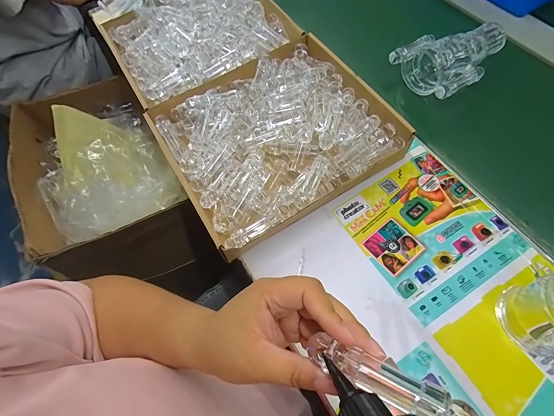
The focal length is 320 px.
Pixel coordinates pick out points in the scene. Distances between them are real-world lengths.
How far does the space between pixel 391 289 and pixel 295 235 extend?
0.143 meters

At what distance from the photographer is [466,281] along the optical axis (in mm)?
410

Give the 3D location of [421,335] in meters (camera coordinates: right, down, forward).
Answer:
(0.172, 0.152, 0.385)

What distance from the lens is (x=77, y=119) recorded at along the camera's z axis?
0.777 m

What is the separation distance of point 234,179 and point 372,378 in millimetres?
332

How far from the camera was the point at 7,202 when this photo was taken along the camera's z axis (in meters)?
1.400

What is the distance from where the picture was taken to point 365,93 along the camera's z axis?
1.718 feet

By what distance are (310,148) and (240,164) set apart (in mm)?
115

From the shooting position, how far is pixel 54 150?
77.9 cm

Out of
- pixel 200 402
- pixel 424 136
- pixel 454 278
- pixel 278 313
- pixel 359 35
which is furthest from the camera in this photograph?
pixel 359 35

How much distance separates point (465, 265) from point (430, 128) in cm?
43.6

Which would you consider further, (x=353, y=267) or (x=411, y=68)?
(x=411, y=68)

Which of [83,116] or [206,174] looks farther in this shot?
[83,116]

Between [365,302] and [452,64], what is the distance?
1.373 feet

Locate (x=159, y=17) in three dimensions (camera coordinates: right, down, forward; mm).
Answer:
(-220, -356, 607)

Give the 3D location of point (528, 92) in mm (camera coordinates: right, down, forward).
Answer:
(479, -220, 618)

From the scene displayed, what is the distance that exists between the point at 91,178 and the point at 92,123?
16.3 cm

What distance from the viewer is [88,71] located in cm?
82.1

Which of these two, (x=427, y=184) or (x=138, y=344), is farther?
(x=427, y=184)

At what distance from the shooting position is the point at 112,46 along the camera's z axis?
2.102 feet

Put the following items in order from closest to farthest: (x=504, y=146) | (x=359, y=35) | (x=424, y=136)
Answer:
1. (x=504, y=146)
2. (x=424, y=136)
3. (x=359, y=35)

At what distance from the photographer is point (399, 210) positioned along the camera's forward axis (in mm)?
462

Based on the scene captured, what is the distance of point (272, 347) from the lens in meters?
0.214
